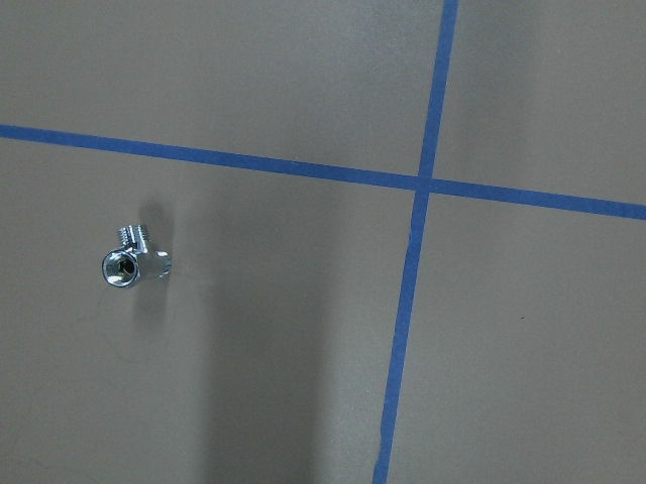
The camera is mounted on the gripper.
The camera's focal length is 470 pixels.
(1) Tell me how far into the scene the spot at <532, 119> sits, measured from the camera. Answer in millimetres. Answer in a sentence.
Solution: The spot at <532, 119> lies at roughly 328mm from the camera.
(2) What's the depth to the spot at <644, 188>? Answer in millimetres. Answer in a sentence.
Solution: From the viewpoint of this photo, the spot at <644, 188> is 323mm away.
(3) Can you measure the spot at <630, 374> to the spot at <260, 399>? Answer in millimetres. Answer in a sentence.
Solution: distance from the spot at <630, 374> to the spot at <260, 399> is roughly 265mm
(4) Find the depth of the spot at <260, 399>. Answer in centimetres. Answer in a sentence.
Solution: From where the picture was taken, the spot at <260, 399> is about 34.9cm away.
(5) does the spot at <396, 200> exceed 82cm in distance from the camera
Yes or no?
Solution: no
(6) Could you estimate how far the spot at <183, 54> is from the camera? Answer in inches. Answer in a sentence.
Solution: Measured from the camera, the spot at <183, 54> is 13.7in away.
